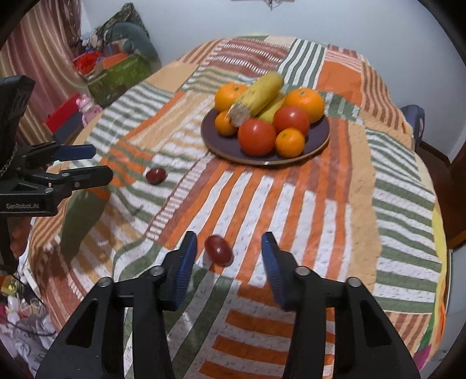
Prompt: Should the photographer's focus distance for the yellow corn cob at (x=254, y=99) be set farther or nearer compared with that for the small dark red fruit at (x=220, y=253)?
A) farther B) nearer
Response: A) farther

Prompt: If you widened the canvas to add room next to the small dark red fruit at (x=220, y=253) on the side away from the small orange at (x=290, y=142), which edge would you extend, right or left?
A) left B) right
Response: A) left

Prompt: If the robot visits the small orange at (x=290, y=142) first and then the small dark red fruit at (x=220, y=253), which way does it travel between them, left or right?
A) right B) left
Response: B) left

Prompt: Moving at the same steady speed straight from the camera, which could the gripper reach first, the small dark red fruit at (x=220, y=253) or the yellow corn cob at (x=254, y=99)?
A) the yellow corn cob B) the small dark red fruit
Response: B) the small dark red fruit

